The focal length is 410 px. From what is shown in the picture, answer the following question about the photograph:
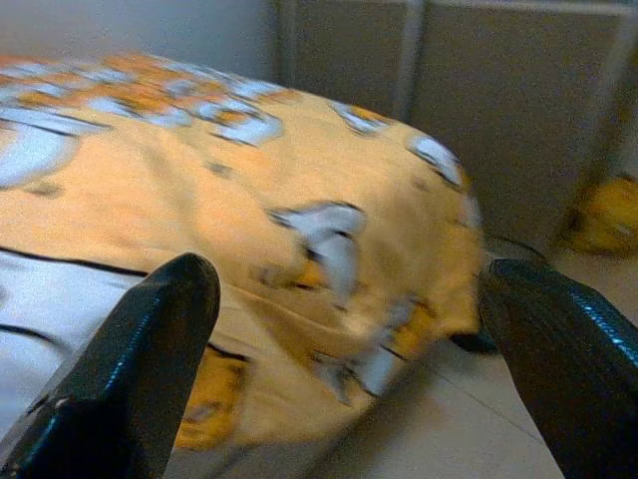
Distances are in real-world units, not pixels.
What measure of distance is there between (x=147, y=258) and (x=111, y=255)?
0.107ft

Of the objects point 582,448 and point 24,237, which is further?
point 24,237

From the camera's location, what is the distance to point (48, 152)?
0.46m

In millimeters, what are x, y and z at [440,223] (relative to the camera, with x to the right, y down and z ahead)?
(223, -24, 740)

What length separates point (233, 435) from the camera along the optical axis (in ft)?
1.40

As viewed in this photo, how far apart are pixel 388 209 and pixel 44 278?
445 mm

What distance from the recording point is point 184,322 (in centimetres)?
8.2

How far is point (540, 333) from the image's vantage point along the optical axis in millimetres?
77

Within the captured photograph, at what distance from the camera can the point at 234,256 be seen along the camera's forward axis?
0.43 meters

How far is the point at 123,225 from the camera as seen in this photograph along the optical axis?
0.40 m

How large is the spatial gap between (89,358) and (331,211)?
0.50m

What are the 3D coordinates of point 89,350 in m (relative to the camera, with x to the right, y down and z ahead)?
(-0.036, 0.018, 0.064)

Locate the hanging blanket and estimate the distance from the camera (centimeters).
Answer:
(329, 250), 54.2 centimeters

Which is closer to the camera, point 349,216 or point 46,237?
point 46,237

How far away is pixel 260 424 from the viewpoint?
0.45 metres

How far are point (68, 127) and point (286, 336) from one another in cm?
37.2

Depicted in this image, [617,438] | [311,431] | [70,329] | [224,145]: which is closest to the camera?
[617,438]

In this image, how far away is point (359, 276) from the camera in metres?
0.59
